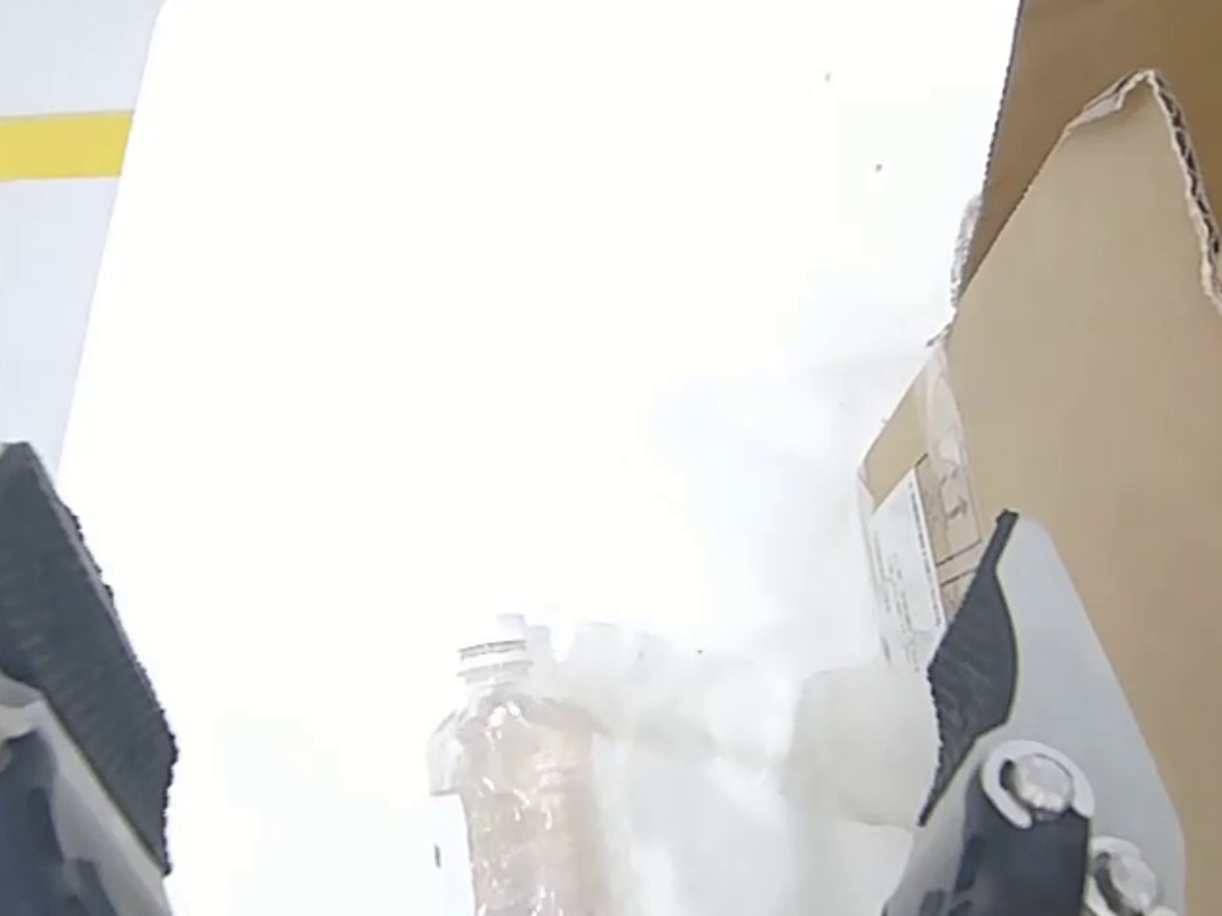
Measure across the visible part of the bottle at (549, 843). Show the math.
True size ≈ 5.8 cm
Edge pixels: (469, 857), (608, 833)
Size in the image = √((608 - 469)² + (857 - 833)²) = 141 px
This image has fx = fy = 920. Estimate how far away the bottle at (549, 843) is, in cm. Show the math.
Depth = focal length · true size / size in the image = 920 · 5.8 / 141 = 37.8 cm
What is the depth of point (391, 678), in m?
0.41
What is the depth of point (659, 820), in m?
0.38
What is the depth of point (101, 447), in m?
0.46
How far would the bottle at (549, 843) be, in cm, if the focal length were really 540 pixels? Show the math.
Depth = focal length · true size / size in the image = 540 · 5.8 / 141 = 22.2 cm
